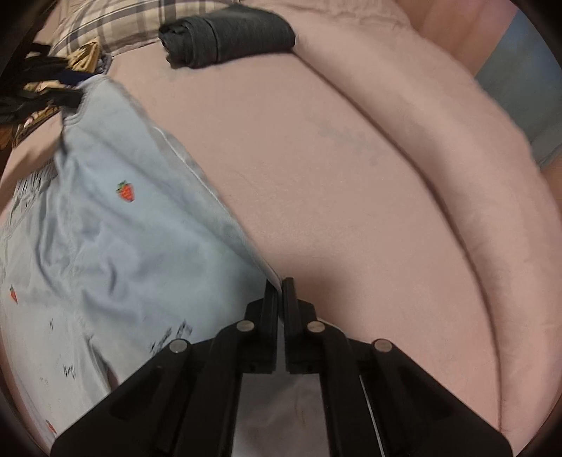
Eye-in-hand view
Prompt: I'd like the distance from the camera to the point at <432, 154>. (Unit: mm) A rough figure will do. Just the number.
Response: 224

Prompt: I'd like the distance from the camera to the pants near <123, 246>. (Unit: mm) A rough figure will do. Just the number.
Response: 142

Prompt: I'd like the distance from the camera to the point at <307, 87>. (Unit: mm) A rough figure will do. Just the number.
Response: 290

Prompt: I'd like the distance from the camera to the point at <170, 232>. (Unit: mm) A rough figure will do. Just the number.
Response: 153

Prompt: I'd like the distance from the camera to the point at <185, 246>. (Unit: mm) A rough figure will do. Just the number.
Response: 153

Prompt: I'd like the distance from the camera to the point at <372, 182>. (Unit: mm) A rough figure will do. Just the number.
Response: 222

